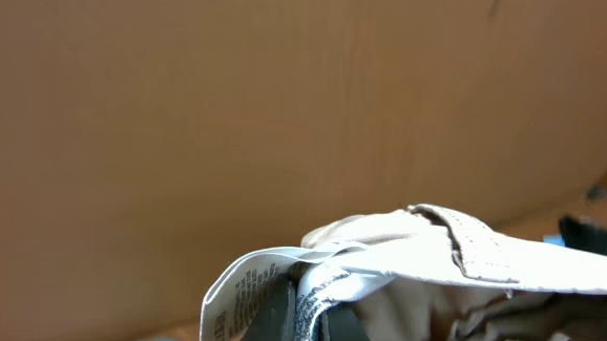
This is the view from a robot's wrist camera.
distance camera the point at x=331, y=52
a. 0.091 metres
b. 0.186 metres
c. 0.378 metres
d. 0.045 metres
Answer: c
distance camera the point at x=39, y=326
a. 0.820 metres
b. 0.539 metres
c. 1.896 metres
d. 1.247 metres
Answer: b
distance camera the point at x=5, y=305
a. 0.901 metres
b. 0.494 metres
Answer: b
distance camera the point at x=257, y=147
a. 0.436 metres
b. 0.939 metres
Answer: a
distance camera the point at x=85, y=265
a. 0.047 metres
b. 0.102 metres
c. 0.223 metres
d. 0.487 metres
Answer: d
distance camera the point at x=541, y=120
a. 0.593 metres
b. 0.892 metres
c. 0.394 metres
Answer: a
